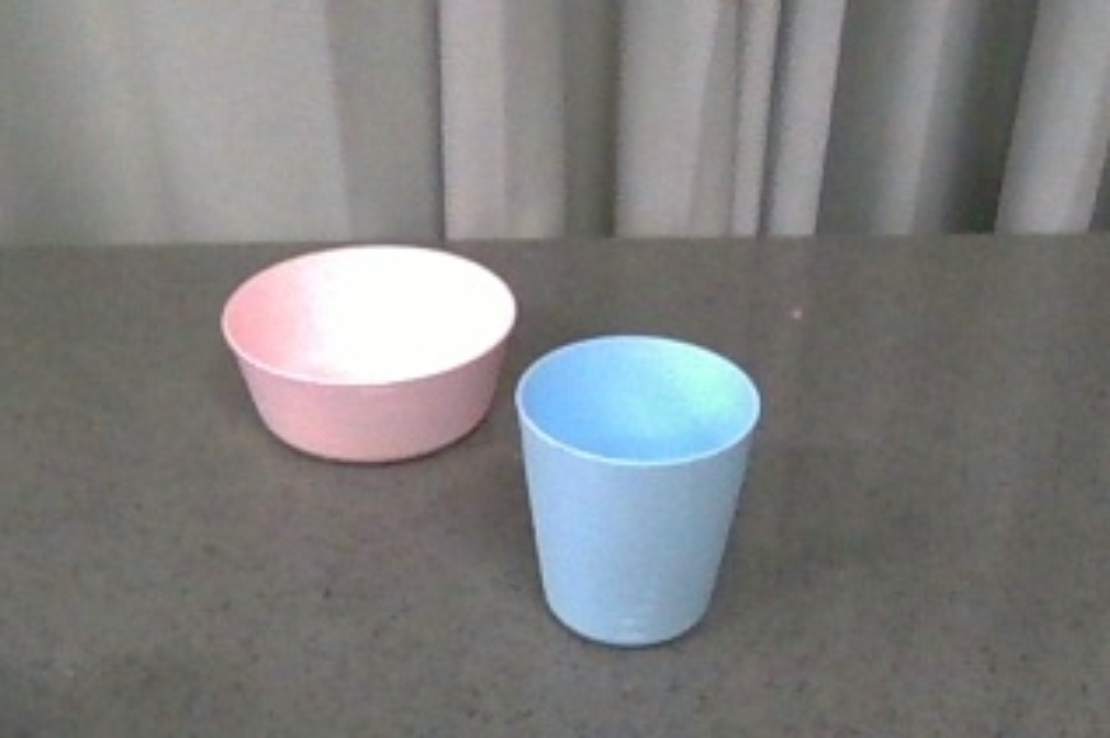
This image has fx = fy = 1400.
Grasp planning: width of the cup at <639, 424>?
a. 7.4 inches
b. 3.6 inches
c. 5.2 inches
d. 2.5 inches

d

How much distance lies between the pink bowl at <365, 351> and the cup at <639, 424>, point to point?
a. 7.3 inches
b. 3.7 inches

a

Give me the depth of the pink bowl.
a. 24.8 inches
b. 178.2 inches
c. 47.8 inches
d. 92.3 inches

a

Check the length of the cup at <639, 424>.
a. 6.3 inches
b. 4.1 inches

b

